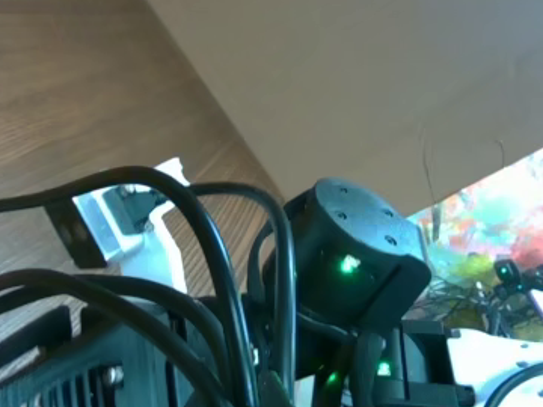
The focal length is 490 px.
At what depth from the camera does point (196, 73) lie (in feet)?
2.649

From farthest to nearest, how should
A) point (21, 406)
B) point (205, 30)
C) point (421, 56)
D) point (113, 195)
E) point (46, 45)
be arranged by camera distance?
point (205, 30), point (421, 56), point (46, 45), point (113, 195), point (21, 406)

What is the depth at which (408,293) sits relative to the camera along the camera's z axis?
237 mm

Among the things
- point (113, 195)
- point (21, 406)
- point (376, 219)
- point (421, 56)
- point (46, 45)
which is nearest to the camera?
point (21, 406)

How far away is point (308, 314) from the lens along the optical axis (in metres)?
0.239

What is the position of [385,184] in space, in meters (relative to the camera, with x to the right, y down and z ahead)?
(0.186, -0.030, 0.818)

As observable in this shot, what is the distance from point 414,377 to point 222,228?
40.4cm

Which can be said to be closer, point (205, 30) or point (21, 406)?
point (21, 406)

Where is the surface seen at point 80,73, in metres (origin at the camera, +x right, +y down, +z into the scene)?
(-0.215, -0.147, 0.543)

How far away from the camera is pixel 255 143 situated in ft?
2.749

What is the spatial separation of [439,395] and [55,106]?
42.8 centimetres

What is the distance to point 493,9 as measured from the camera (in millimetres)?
688

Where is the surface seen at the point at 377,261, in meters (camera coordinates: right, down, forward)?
(0.048, 0.026, 0.223)

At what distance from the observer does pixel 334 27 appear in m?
0.739

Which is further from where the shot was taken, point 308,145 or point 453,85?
point 308,145

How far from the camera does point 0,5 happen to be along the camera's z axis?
0.484m

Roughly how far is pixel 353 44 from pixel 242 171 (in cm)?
25.3

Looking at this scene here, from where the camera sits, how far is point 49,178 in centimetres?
42.8

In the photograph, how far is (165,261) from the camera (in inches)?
8.48

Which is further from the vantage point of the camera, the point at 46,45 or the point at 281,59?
the point at 281,59

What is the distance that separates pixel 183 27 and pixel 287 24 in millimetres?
169

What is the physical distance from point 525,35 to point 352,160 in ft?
0.967

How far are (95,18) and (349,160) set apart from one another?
0.435 metres
